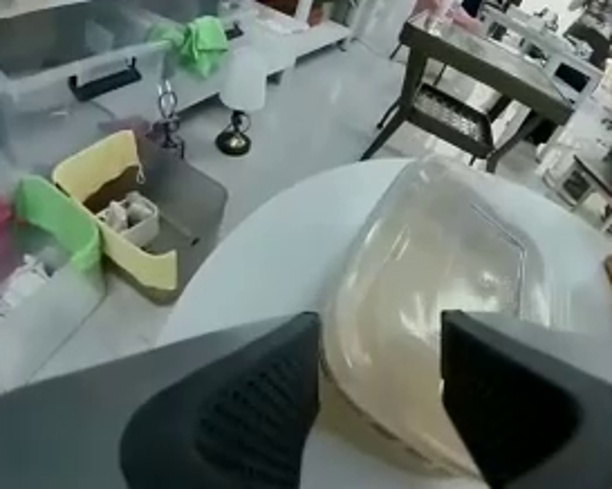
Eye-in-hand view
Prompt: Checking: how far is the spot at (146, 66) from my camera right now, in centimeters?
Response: 72.4 centimeters

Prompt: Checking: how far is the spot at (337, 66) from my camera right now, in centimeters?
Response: 203.7 centimeters

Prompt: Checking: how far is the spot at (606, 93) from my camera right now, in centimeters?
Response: 366.4 centimeters

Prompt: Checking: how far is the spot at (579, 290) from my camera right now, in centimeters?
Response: 24.9 centimeters

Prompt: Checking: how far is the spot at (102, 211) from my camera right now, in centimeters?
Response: 81.9 centimeters

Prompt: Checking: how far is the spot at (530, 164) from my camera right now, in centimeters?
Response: 194.7 centimeters

